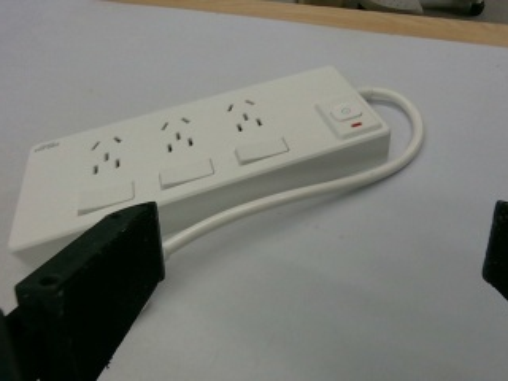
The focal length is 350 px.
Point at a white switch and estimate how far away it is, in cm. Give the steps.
Pixel: (99, 197)
Edges: (78, 203), (134, 192)
Apparent size = sqrt((134 - 78)**2 + (203 - 192)**2) = 57 px
True size ~ 3.0 cm
Distance = focal length * true size / apparent size = 350 * 3.0 / 57 = 18.4 cm
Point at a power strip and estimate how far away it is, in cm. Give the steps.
Pixel: (281, 135)
Edges: (16, 212), (375, 114)
Apparent size = sqrt((375 - 16)**2 + (212 - 114)**2) = 372 px
True size ~ 20.7 cm
Distance = focal length * true size / apparent size = 350 * 20.7 / 372 = 19.5 cm
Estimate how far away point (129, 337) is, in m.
0.16
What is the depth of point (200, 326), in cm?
15.8
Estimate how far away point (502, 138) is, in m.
0.22
